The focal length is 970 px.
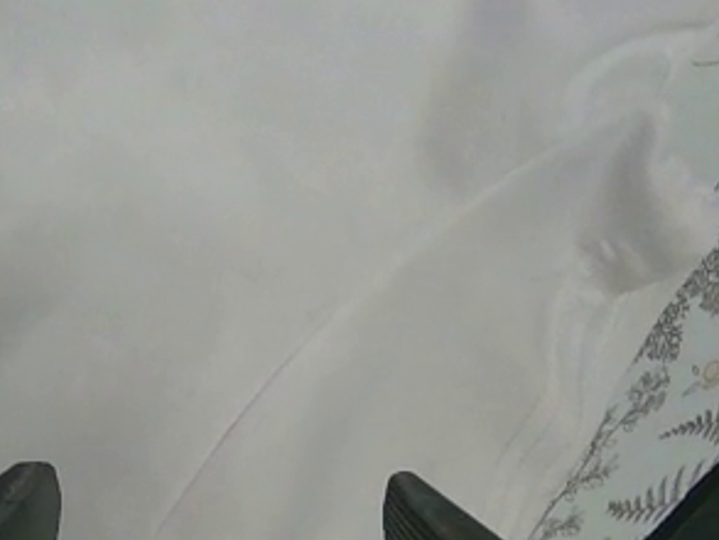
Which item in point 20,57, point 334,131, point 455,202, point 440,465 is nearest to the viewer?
point 20,57

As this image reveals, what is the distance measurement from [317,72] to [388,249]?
50 mm

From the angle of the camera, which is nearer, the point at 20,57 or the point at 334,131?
the point at 20,57

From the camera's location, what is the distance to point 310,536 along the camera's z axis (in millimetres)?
264

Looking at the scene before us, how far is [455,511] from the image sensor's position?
120mm

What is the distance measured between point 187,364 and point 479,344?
89mm

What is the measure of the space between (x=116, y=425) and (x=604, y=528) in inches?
7.41

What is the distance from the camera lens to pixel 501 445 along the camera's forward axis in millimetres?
294

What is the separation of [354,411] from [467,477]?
5.2 centimetres

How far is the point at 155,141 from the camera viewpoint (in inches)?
8.12

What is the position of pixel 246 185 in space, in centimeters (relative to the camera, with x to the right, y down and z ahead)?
(-2.6, -1.9, 22.1)

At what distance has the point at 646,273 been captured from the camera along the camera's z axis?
0.968 ft

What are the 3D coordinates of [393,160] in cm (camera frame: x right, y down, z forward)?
(0.8, -2.6, 24.2)

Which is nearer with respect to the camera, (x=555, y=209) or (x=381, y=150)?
(x=381, y=150)

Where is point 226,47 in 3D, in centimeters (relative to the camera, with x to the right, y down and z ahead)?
(-2.9, -4.7, 20.9)

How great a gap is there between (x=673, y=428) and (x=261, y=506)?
157mm

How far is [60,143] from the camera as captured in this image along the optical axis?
19.5cm

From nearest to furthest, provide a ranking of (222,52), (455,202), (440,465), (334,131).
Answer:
1. (222,52)
2. (334,131)
3. (455,202)
4. (440,465)

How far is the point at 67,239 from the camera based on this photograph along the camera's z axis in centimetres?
20.1

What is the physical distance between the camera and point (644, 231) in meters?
0.287

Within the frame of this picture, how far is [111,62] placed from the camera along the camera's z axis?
0.196 meters

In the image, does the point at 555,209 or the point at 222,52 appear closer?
the point at 222,52
